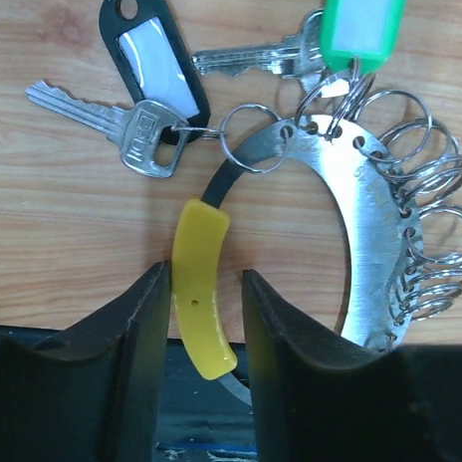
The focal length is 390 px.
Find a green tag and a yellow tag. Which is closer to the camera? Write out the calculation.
Green tag: at (362, 15), depth ~ 10.8 cm
Yellow tag: at (203, 225), depth ~ 13.7 cm
Compare the depths: 10.8 < 13.7
Closer to the camera: green tag
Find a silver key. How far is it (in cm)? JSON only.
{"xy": [134, 129], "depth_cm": 12.5}
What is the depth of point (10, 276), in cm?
15.3
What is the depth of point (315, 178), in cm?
13.3
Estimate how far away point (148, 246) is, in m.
0.15
